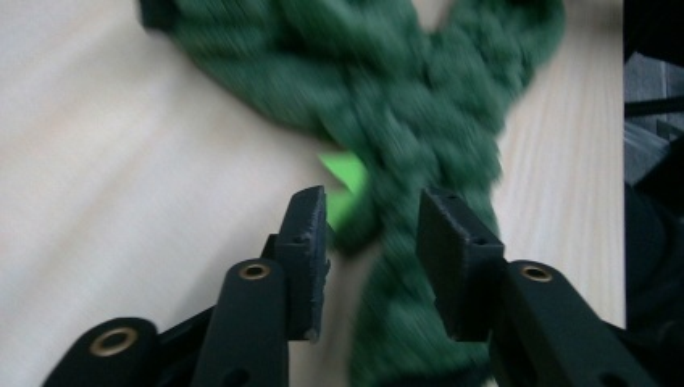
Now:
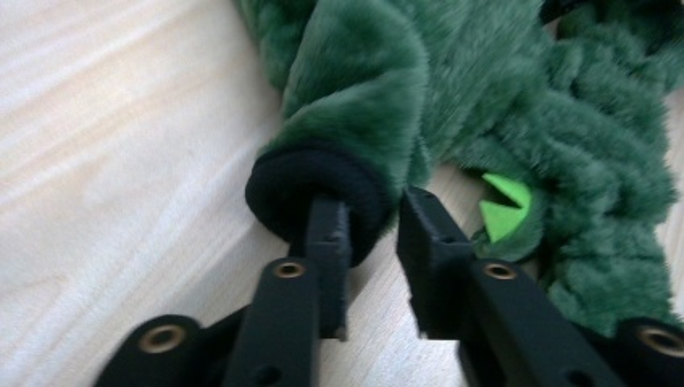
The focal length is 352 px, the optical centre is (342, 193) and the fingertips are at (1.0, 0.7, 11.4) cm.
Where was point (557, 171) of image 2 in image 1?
[384, 147]
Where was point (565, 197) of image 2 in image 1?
[388, 172]
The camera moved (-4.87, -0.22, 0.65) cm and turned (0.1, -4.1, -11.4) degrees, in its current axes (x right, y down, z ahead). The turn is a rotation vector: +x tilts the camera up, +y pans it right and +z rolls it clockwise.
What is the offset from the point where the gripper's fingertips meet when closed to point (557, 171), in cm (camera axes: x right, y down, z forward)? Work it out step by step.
In image 1: (384, 147)
Lens distortion: small
Corrected for the turn = (384, 147) rotated by (-0.1, 4.1, 11.4) degrees = (418, 159)
Shift in x = 418 − 557 = -139 px
Pixels from centre = 418 − 342 = 76 px
Depth = (focal length × move right − pixels from centre × move ahead) ÷ shift = (352 × (-4.87) − 76 × 0.65) ÷ (-139) = (-1714.24 − 49.4) ÷ (-139) = -1763.64 ÷ (-139) = 12.7 cm
Right of the camera = (x − centre x) × depth ÷ focal length = (557 − 342) × 12.7 ÷ 352 = 7.8 cm
Down from the camera = (y − centre y) × depth ÷ focal length = (171 − 193) × 12.7 ÷ 352 = -0.8 cm
From the fingertips = (right, down, depth) − fingertips = (7.8, -0.8, 12.7) − (1.0, 0.7, 11.4) = (6.8, -1.5, 1.3) cm
Is that point where the fingertips would close? no
